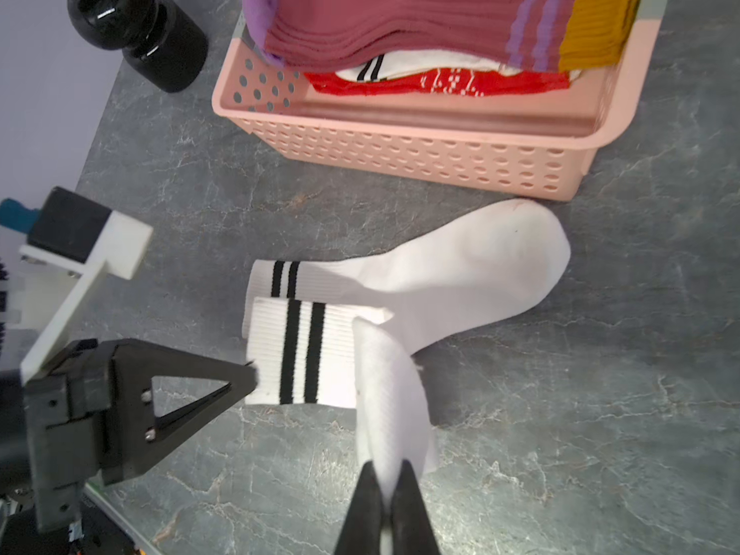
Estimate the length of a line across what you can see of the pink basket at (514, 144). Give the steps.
True span ≈ 27.1 cm
Edges: (226, 117), (638, 98)
Span in pixels = sqrt((638 - 226)^2 + (117 - 98)^2) = 412 px
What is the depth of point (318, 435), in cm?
27.9
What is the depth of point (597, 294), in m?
0.223
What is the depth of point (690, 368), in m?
0.199
